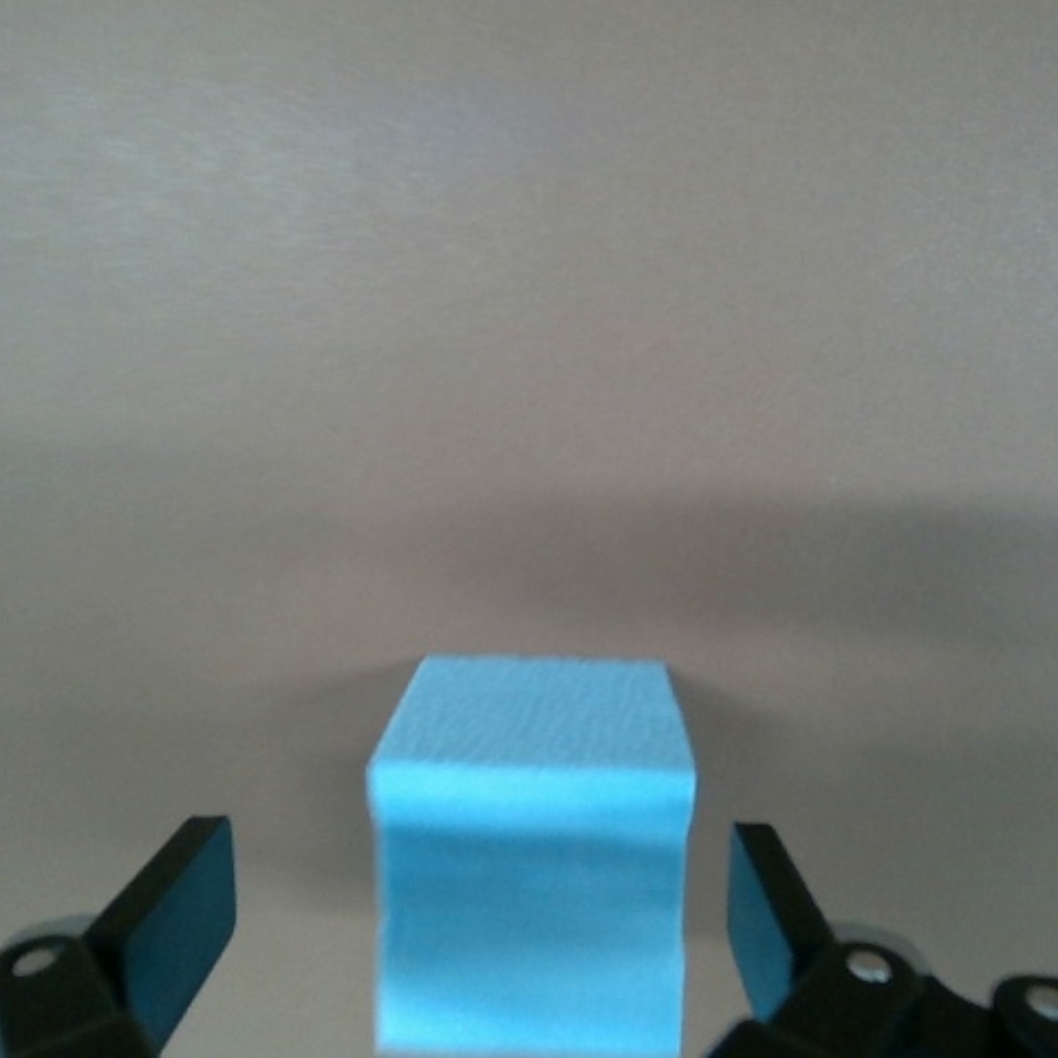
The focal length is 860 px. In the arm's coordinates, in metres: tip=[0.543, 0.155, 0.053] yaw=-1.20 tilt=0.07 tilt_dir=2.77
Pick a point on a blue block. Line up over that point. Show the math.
Blue block: pixel (530, 865)
Spot straight below the gripper: (489, 842)
Gap right in the picture ≈ 0.009 m
Gap up in the picture ≈ 0.002 m
Picture right, in the arm's axes = (cos(yaw), sin(yaw)) = (cos(-1.20), sin(-1.20)) = (0.362, -0.932)
Picture up, in the arm's axes = (-sin(yaw), cos(yaw)) = (0.932, 0.362)
Move = gap right × picture right + gap up × picture up = 0.009 × (0.362, -0.932) + 0.002 × (0.932, 0.362) = (0.005, -0.008) m
Target = tip + move = (0.543, 0.155) + (0.005, -0.008) = (0.548, 0.147) m
Length of the move = √(0.005² + (-0.008)²) = 0.009 m
Already lined up (within 0.02 m)? 0.009 < 0.02, so yes
